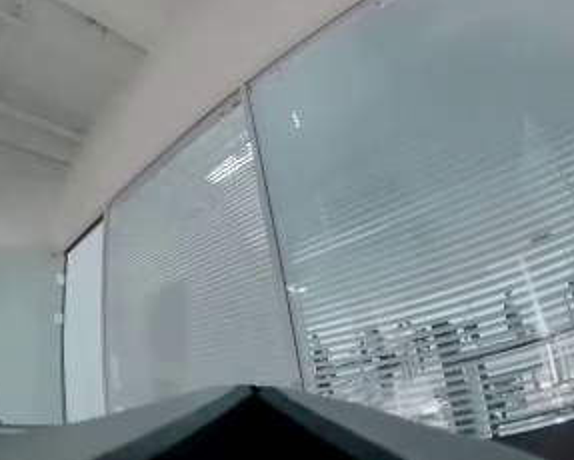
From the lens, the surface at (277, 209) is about 37.3 inches away.
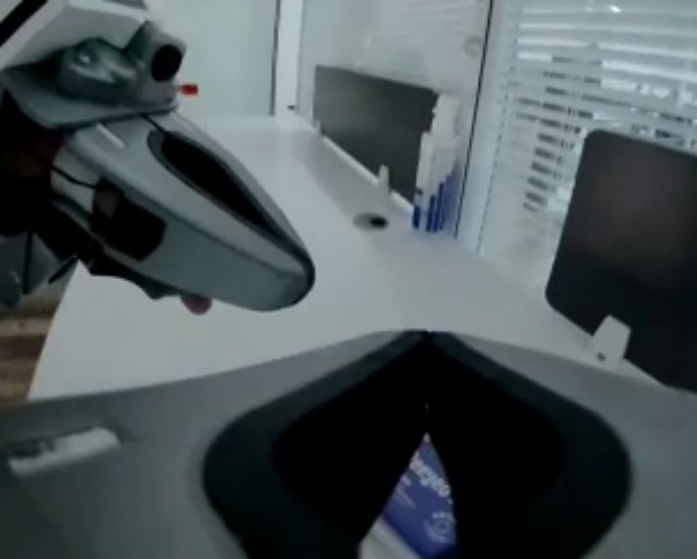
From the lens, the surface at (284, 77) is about 74.8 inches away.
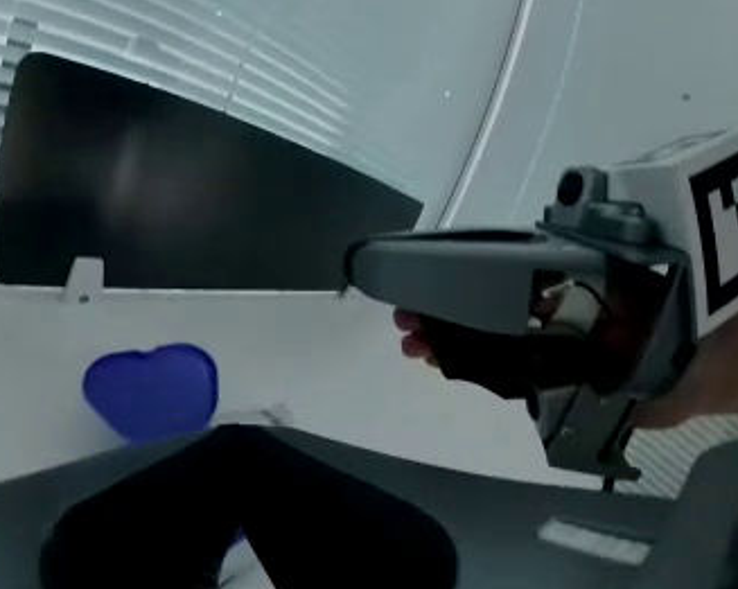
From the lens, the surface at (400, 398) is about 19.9 inches away.
